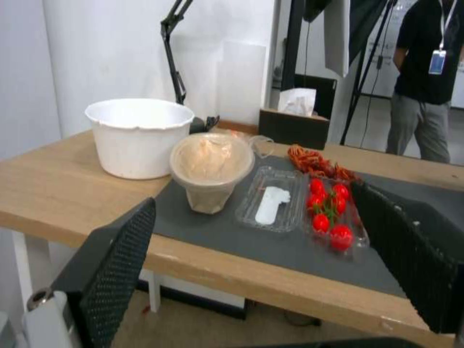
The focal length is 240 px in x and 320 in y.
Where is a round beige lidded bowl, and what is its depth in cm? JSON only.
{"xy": [210, 161], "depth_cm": 50.6}
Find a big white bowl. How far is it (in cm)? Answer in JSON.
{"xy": [137, 135], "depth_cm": 45.2}
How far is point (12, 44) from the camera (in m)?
0.816
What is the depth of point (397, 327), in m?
0.277
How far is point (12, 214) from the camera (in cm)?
37.0
